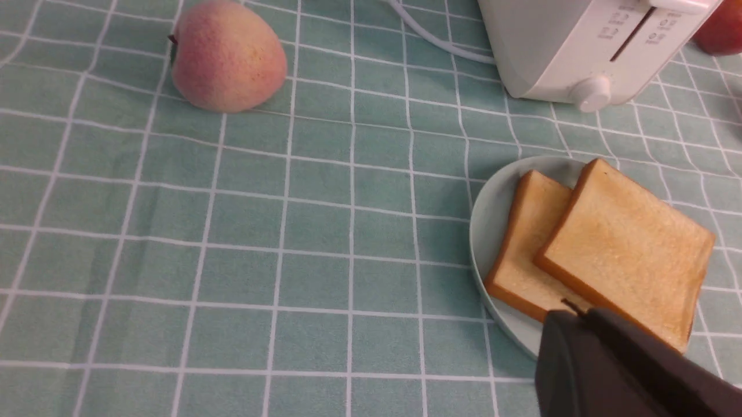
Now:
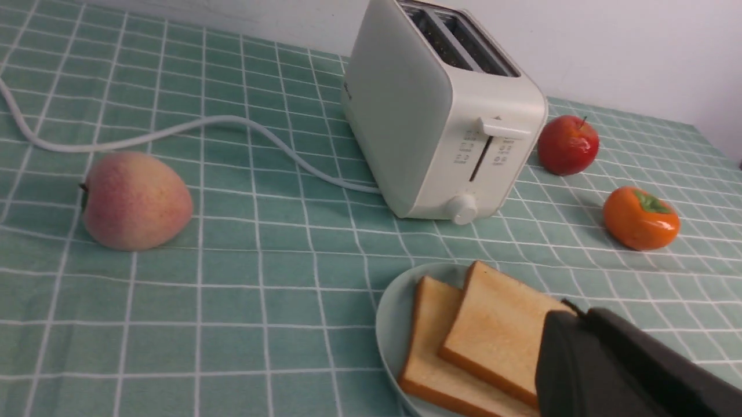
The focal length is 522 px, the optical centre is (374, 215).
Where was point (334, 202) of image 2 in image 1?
[440, 71]
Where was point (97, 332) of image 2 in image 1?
[186, 196]
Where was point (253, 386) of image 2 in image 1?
[335, 269]
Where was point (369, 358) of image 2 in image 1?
[457, 254]
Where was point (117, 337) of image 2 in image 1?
[203, 205]
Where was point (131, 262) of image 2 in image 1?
[221, 124]
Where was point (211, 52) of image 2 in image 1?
out of view
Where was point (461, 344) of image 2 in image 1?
[563, 255]
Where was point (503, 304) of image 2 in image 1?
[619, 214]
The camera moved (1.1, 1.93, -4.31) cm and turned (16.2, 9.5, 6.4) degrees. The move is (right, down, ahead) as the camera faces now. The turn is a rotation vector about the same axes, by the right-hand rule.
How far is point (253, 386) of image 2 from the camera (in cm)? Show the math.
Match in image 1: (335, 269)
Lens distortion: small
Without the rotation = (335, 269) rotated by (-16.2, -9.5, -6.4) degrees = (255, 441)
Shift in y = 441 − 386 = 55 px
Pixels from centre = 441 − 215 = 226 px
Depth = (focal length × move down − pixels from centre × move ahead) / shift = (522 × 1.93 − 226 × (-4.31)) / 55 = (1007.46 − (-974.06)) / 55 = 1981.52 / 55 = 36.0 cm
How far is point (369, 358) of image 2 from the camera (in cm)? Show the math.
Match in image 1: (457, 254)
Lens distortion: small
Without the rotation = (457, 254) rotated by (-16.2, -9.5, -6.4) degrees = (384, 403)
Shift in y = 403 − 358 = 45 px
Pixels from centre = 403 − 215 = 188 px
Depth = (focal length × move down − pixels from centre × move ahead) / shift = (522 × 1.93 − 188 × (-4.31)) / 45 = (1007.46 − (-810.28)) / 45 = 1817.74 / 45 = 40.4 cm
